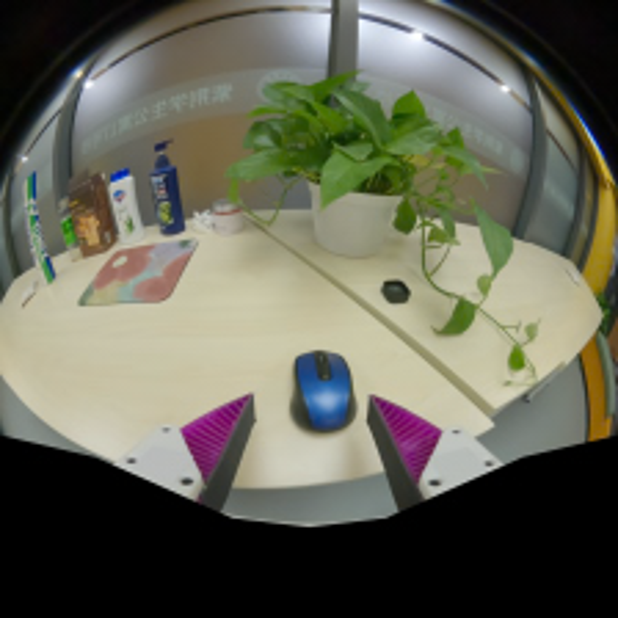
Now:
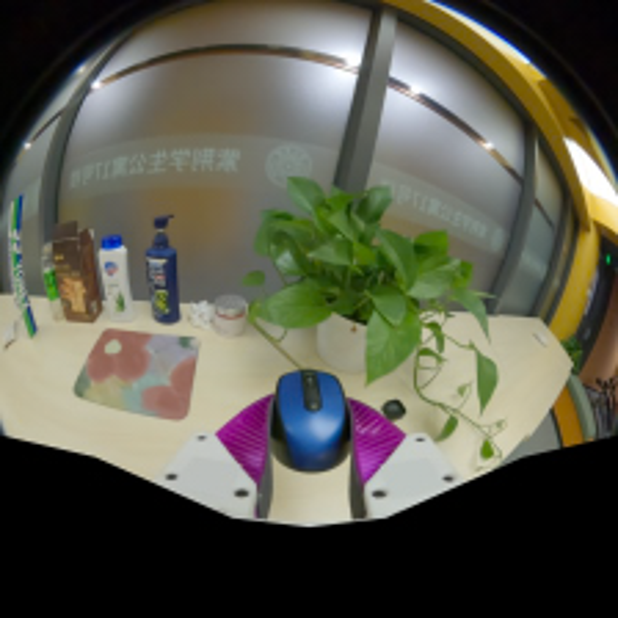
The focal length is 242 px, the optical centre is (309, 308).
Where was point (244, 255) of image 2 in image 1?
hidden
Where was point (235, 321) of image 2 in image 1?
[232, 216]
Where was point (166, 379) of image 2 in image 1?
[160, 272]
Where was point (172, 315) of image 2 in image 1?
[176, 226]
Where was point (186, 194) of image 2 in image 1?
[187, 127]
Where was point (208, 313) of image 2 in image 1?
[210, 218]
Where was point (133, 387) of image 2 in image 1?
[129, 284]
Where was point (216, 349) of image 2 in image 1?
[213, 244]
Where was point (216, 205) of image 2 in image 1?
[216, 130]
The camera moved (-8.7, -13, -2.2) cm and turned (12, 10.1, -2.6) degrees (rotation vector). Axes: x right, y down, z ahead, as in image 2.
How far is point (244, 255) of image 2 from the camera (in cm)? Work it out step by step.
Same point in image 1: hidden, so can't triangulate
Depth by eye ≈ 65.3 cm
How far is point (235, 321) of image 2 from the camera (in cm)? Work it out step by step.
Same point in image 1: (232, 216)
Lens distortion: too large to triangulate
Depth by eye ≈ 48.7 cm
